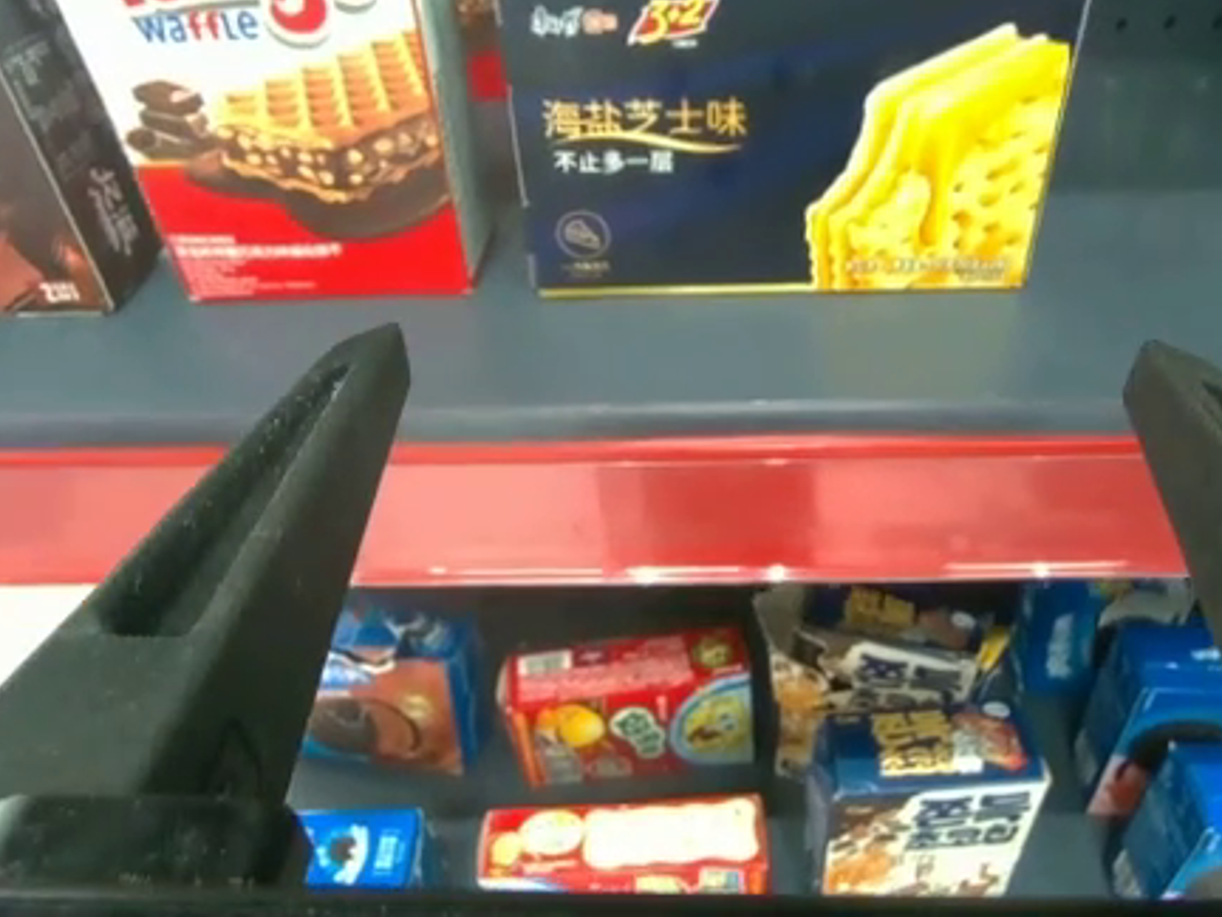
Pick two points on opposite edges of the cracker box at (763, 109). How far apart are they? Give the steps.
Physical size ≈ 16.0 cm
Endpoints: (509, 115), (1067, 103)
Apparent size = √((1067 - 509)² + (115 - 103)²) = 558 px
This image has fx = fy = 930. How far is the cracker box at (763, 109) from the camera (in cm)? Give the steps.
Depth = focal length × physical size / apparent size = 930 × 16.0 / 558 = 26.7 cm
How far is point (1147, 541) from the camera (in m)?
0.247
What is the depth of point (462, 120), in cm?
26.9
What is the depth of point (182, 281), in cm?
26.1
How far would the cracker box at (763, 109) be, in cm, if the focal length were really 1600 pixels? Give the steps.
Depth = focal length × physical size / apparent size = 1600 × 16.0 / 558 = 45.9 cm
